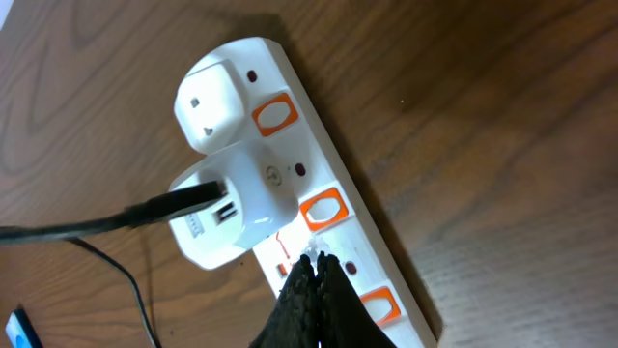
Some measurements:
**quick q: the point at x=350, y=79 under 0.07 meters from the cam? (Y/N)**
N

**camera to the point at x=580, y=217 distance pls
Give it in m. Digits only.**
0.125

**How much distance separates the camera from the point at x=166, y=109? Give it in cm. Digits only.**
23.0

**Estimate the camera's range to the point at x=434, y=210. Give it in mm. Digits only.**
152

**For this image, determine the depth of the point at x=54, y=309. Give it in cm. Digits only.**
38.6

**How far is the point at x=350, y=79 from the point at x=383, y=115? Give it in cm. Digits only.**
2.6

